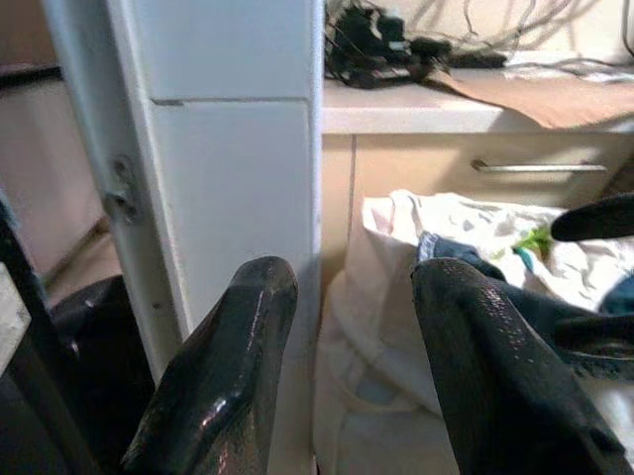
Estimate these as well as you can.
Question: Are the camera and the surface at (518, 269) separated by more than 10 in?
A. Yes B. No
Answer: A

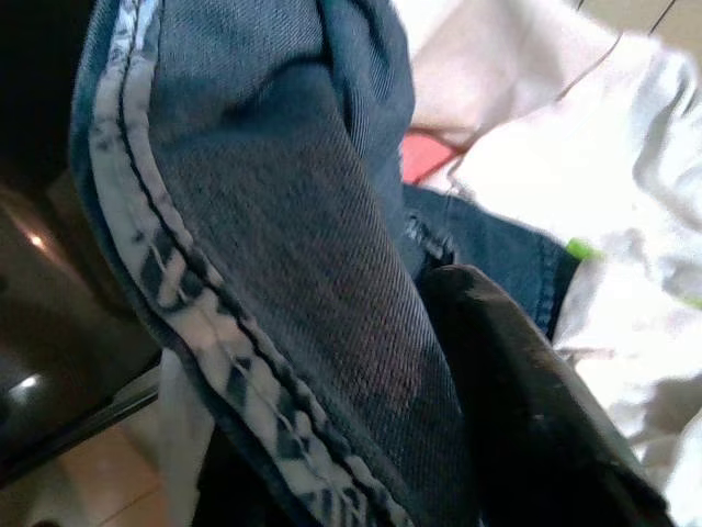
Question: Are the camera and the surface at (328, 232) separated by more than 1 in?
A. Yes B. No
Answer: A

